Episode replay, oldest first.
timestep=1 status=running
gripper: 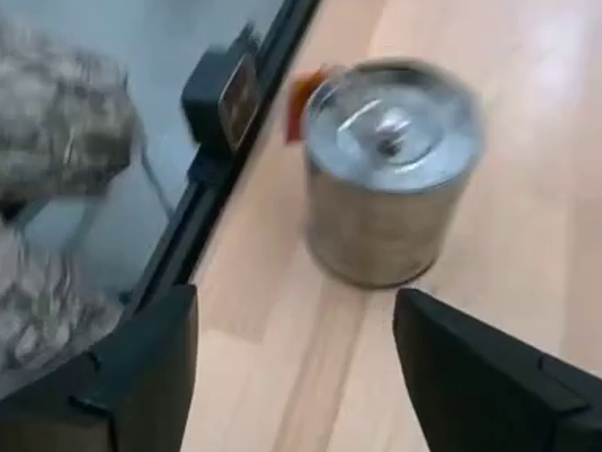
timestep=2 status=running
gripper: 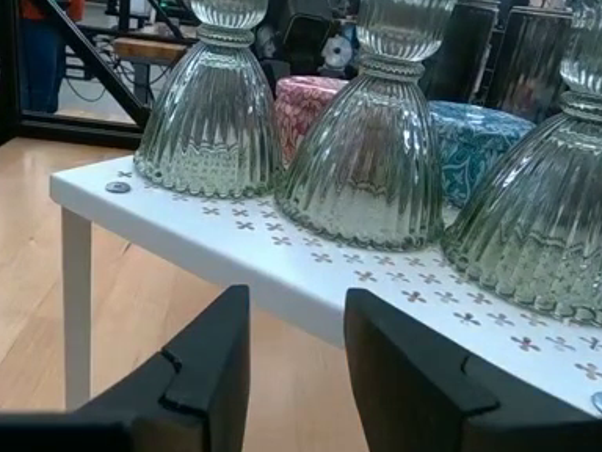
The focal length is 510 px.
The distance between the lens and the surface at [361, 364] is 93 mm.
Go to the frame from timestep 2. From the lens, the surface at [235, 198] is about 197 mm away.
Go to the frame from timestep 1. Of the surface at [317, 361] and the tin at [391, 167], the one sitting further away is the surface at [317, 361].
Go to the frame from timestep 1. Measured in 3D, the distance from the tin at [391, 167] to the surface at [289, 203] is 103 mm.
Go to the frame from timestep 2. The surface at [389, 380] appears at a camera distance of 81 mm.
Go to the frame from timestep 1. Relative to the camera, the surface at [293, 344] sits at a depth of 260 mm.
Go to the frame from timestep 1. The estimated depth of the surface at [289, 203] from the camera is 303 mm.
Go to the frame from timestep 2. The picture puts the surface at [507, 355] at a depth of 132 mm.
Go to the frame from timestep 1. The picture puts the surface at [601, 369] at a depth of 249 mm.
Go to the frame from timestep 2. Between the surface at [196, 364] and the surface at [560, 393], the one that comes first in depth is the surface at [196, 364].
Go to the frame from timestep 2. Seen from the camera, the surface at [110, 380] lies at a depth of 308 mm.
